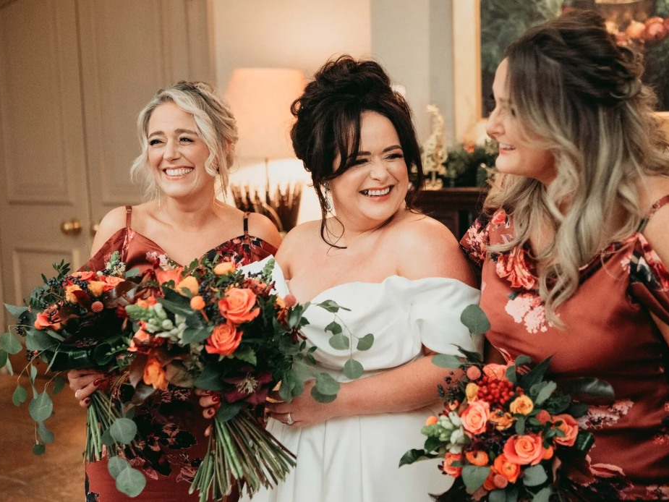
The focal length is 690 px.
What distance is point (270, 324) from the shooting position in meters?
1.41

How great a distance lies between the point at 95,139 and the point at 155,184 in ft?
8.30

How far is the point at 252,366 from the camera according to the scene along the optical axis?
1.38 m

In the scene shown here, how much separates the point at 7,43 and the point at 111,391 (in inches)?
168

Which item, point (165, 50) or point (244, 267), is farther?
point (165, 50)

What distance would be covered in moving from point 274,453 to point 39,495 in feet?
7.52

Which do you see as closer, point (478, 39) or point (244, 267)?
point (244, 267)

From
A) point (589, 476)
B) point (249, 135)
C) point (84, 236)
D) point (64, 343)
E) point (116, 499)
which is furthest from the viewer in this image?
point (84, 236)

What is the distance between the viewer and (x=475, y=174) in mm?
3856

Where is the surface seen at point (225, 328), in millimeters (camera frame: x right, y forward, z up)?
(-208, 1318, -147)

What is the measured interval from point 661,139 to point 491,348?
592 mm

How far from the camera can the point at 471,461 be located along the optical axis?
1.20 metres

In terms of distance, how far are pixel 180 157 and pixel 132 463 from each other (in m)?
0.92

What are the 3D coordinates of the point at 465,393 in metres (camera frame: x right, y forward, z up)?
(0.25, 1.31, -0.27)

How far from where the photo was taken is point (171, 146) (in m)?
2.14

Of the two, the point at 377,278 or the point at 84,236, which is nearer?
the point at 377,278

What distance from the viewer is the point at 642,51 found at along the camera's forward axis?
3485 mm

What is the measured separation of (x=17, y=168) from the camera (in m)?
5.07

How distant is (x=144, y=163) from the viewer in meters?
2.27

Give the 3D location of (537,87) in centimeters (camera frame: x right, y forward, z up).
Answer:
(38, 129, 30)

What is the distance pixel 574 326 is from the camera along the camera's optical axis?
1.32 m

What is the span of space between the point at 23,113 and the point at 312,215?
7.58 ft

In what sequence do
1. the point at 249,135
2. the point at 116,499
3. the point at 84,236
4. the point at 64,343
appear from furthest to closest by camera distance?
the point at 84,236, the point at 249,135, the point at 116,499, the point at 64,343
